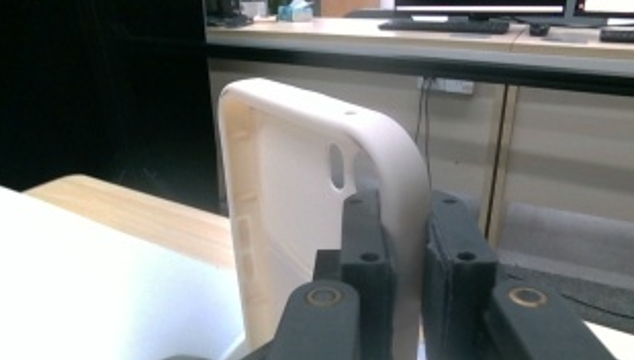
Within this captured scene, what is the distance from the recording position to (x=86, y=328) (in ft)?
1.157

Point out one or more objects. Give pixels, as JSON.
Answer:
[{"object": "lid", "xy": [297, 201]}]

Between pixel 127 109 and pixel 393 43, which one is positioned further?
pixel 127 109

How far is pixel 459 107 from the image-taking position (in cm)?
133.8

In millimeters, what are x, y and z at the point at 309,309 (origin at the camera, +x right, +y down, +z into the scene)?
(-1, 20, 67)

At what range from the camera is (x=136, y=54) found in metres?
1.468

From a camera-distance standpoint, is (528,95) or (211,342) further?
(528,95)

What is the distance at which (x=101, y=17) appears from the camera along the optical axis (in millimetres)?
1431

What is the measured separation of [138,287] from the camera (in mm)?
396

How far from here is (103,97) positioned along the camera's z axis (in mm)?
1569

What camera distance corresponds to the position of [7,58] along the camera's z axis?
1.385 meters

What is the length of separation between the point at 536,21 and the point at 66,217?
1.480 metres

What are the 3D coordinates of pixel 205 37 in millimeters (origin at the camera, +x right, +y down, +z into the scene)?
(-309, -399, 1303)

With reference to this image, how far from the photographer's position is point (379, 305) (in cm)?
7.9

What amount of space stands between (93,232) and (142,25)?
3.571 ft

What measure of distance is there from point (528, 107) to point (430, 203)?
1.308 meters

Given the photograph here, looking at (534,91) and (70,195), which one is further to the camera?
(534,91)

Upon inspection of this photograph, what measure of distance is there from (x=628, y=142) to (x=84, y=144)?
1704 millimetres
